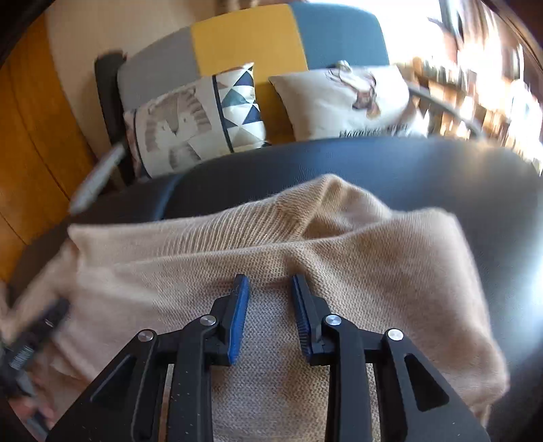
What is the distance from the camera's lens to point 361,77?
0.504 meters

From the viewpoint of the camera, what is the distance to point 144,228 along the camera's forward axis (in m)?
0.173

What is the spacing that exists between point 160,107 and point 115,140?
38.4 centimetres

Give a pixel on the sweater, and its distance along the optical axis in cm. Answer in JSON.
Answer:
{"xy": [373, 272], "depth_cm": 11.4}

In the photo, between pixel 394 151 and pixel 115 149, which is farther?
pixel 115 149

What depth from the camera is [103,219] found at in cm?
26.6

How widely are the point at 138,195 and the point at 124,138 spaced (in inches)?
25.55

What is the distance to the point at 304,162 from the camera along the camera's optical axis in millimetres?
239

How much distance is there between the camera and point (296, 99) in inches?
21.50

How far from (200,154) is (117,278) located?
559mm

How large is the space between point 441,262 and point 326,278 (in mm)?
83

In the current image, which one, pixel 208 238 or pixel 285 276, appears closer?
pixel 285 276

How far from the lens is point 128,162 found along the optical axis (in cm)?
69.6

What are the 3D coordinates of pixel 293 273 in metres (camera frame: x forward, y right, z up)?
(0.119, 0.015, -0.027)

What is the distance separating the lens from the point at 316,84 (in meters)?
0.514

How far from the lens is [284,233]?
14.3 cm

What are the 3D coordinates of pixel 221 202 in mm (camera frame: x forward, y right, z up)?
(219, -49, 26)

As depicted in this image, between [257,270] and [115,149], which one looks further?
[115,149]
